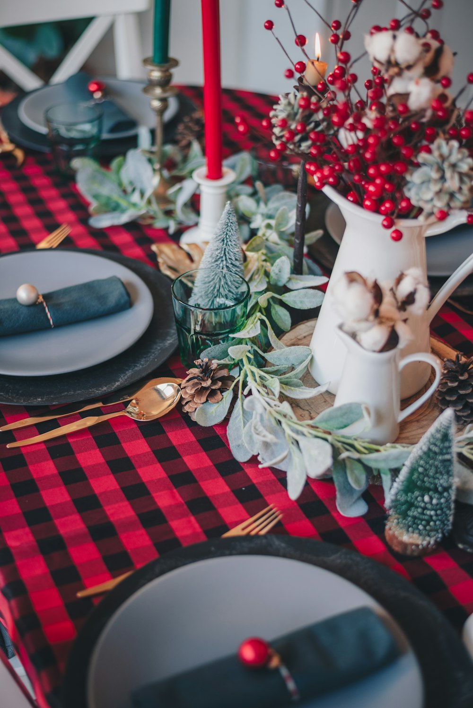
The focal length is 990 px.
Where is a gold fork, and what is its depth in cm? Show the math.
Location: (241, 530)
Edge pixels: (77, 596), (281, 514)
Apparent size = sqrt((281 - 77)**2 + (596 - 514)**2) = 220 px
True size ~ 21.2 cm
Distance = focal length * true size / apparent size = 990 * 21.2 / 220 = 95.4 cm
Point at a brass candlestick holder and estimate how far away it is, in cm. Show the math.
Location: (159, 107)
Edge pixels: (159, 64), (162, 208)
Apparent size = sqrt((162 - 159)**2 + (208 - 64)**2) = 144 px
True size ~ 19.7 cm
Distance = focal length * true size / apparent size = 990 * 19.7 / 144 = 135.4 cm
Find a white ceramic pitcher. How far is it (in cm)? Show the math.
Location: (380, 386)
Edge pixels: (337, 328), (398, 433)
Apparent size = sqrt((398 - 337)**2 + (433 - 328)**2) = 121 px
True size ~ 11.6 cm
Distance = focal length * true size / apparent size = 990 * 11.6 / 121 = 94.9 cm
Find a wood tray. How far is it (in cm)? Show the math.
Location: (328, 399)
Edge pixels: (281, 340), (440, 409)
Apparent size = sqrt((440 - 281)**2 + (409 - 340)**2) = 173 px
True size ~ 18.3 cm
Distance = focal length * true size / apparent size = 990 * 18.3 / 173 = 104.7 cm
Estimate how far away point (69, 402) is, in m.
1.059
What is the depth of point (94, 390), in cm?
107.5
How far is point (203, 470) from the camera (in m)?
1.017
